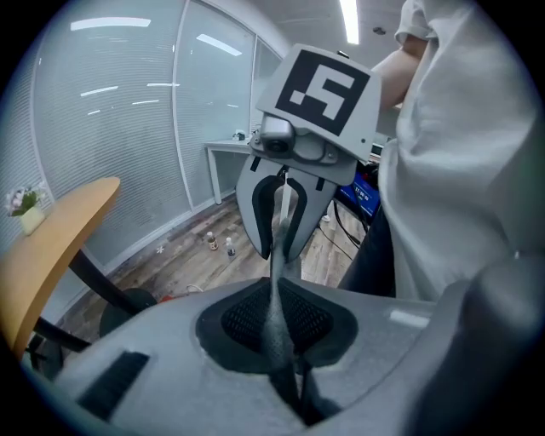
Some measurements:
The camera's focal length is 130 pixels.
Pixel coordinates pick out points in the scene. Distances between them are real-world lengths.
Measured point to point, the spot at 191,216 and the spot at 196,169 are 20.9 in apart.
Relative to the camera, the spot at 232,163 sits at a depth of 65.2 in.
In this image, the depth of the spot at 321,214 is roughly 4.8 in.
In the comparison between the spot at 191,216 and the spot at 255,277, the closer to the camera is the spot at 255,277.
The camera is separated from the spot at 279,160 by 4.6 in.
